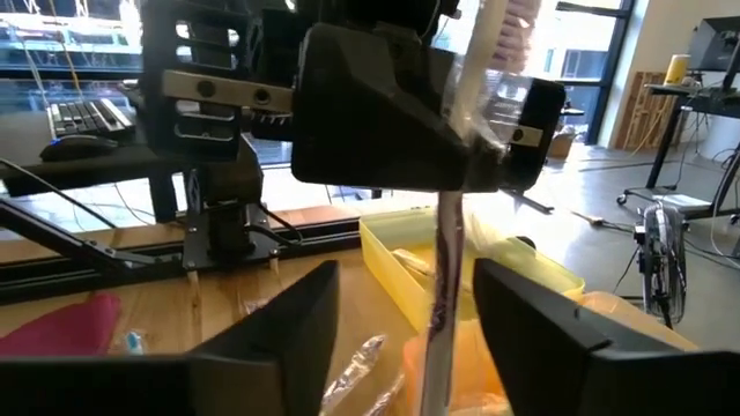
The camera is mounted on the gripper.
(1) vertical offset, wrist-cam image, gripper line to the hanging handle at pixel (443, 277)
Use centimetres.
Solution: 0.3cm down
